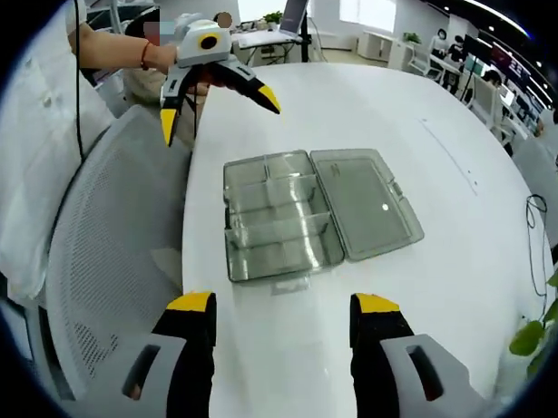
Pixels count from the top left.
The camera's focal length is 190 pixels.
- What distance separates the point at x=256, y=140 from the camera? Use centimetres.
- The camera is 34.6cm from the point at x=256, y=140.
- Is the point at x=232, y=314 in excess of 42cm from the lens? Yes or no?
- No.
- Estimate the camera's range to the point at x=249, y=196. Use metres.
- The camera is 0.240m from the point at x=249, y=196.
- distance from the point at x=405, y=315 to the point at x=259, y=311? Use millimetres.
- I get 179mm.
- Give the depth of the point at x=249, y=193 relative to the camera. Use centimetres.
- Depth: 23.5cm.
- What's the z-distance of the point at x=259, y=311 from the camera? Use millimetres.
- About 195mm.
